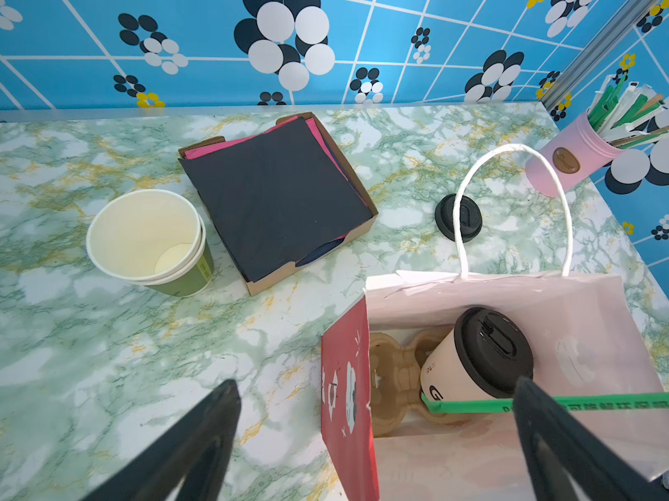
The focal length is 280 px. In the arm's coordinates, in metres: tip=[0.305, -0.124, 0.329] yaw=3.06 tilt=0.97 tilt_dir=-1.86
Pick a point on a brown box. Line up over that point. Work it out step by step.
Brown box: at (287, 270)
Spot straight below the gripper: (302, 390)
Offset right in the picture ≈ -0.038 m
Offset up in the picture ≈ 0.138 m
Picture right, in the arm's axes = (cos(yaw), sin(yaw)) = (cos(3.06), sin(3.06)) = (-0.997, 0.082)
Picture up, in the arm's axes = (-sin(yaw), cos(yaw)) = (-0.082, -0.997)
Move = offset right × picture right + offset up × picture up = -0.038 × (-0.997, 0.082) + 0.138 × (-0.082, -0.997) = (0.027, -0.141) m
New position = tip + move = (0.305, -0.124) + (0.027, -0.141) = (0.332, -0.265) m
Length of the move = √(0.027² + (-0.141)²) = 0.144 m
Lined up already (within 0.02 m)? 0.144 ≥ 0.02, so no
